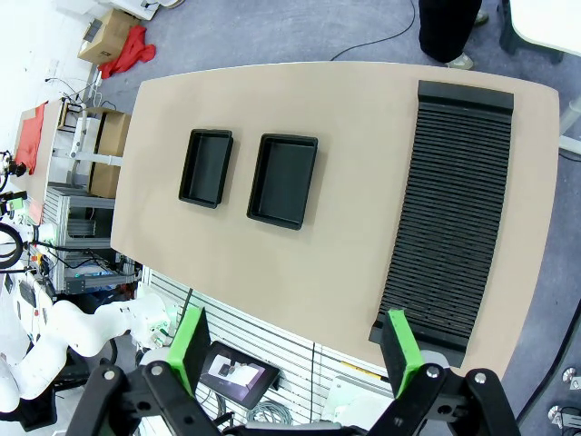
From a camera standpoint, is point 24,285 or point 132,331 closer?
point 132,331

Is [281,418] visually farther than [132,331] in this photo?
No

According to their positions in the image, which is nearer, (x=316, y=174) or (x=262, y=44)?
(x=316, y=174)

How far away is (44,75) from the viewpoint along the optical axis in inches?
94.03

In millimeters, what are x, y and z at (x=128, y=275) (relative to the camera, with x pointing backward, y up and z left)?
(-2136, -351, 1170)

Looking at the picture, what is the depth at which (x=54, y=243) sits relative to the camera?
5.285 feet

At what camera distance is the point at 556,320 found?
41.56 inches

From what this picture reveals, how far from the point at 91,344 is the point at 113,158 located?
135.5cm

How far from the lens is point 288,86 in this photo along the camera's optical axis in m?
0.70

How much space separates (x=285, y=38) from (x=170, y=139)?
1222mm

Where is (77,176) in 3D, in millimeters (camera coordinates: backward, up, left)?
(-2471, 456, 1917)

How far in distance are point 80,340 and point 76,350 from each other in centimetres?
4.3

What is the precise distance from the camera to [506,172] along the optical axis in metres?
0.47

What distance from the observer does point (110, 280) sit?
2040 mm

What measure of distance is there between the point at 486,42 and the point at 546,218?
126.7 cm

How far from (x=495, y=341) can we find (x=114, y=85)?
3358 millimetres

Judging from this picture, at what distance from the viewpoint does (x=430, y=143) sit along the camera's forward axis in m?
0.53

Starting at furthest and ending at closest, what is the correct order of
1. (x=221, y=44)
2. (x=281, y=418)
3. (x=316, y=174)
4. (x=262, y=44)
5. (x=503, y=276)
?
(x=221, y=44), (x=262, y=44), (x=281, y=418), (x=316, y=174), (x=503, y=276)

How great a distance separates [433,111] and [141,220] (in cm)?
86.0

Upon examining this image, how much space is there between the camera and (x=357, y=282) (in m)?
0.62

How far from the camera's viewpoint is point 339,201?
0.64 metres

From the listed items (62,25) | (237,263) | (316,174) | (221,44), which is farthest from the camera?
(62,25)

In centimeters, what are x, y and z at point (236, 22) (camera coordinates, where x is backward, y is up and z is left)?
(-188.1, 139.1, 36.4)
